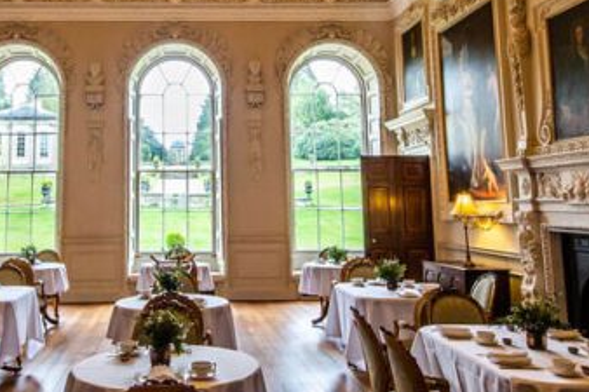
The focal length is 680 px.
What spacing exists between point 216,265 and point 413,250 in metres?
3.35

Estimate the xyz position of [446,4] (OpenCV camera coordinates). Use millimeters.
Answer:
(2040, -2643, 9502)

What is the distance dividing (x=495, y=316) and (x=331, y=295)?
1.79 metres

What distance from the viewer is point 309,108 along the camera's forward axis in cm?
1238

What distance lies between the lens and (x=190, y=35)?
11.4m

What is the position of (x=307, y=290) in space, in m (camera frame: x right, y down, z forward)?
(0.13, 1.29, 9.97)

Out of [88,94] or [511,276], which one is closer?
[511,276]

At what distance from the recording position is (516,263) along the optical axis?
8.21 meters

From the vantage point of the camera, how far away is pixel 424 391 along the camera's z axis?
379 cm

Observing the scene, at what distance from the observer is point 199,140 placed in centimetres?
1208

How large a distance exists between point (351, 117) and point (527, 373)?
29.0 feet

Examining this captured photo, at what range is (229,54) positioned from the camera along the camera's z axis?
11.5 m

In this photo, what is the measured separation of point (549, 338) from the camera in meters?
5.07

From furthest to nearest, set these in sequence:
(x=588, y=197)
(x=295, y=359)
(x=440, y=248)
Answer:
1. (x=440, y=248)
2. (x=295, y=359)
3. (x=588, y=197)

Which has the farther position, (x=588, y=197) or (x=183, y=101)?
(x=183, y=101)

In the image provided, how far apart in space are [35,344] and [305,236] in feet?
18.1

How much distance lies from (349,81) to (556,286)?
614cm

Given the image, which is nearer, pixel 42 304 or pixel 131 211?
pixel 42 304

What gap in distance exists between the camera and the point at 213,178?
12.0m

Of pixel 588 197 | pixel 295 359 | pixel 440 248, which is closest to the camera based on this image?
pixel 588 197

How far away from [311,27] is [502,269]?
541 centimetres

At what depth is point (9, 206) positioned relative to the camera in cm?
1141

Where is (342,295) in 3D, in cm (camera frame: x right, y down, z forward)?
(48, 106, 784)
